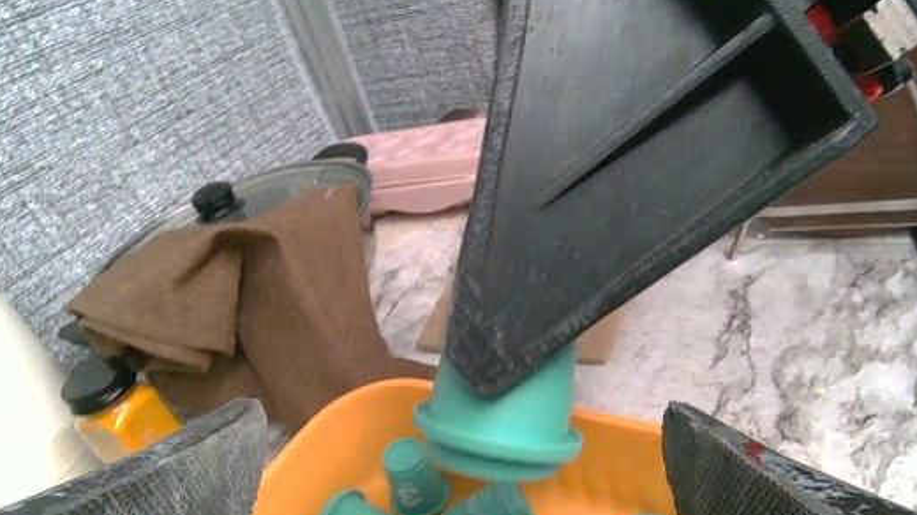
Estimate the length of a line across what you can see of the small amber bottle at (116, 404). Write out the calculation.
Physical size ≈ 4.7 cm
Endpoints: (80, 432), (143, 385)
Apparent size = √((143 - 80)² + (432 - 385)²) = 79 px
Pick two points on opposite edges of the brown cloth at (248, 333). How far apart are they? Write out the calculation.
Physical size ≈ 13.6 cm
Endpoints: (206, 226), (283, 423)
Apparent size = √((283 - 206)² + (423 - 226)²) = 212 px
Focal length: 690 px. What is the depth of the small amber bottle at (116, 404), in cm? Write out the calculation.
Depth = focal length × physical size / apparent size = 690 × 4.7 / 79 = 41.1 cm
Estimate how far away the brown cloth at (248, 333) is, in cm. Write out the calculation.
Depth = focal length × physical size / apparent size = 690 × 13.6 / 212 = 44.3 cm
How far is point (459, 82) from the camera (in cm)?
78.7
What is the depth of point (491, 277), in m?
0.13
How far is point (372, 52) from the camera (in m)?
0.82
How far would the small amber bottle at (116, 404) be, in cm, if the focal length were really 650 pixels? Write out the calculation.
Depth = focal length × physical size / apparent size = 650 × 4.7 / 79 = 38.7 cm
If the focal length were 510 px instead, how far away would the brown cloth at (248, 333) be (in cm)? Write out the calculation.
Depth = focal length × physical size / apparent size = 510 × 13.6 / 212 = 32.7 cm
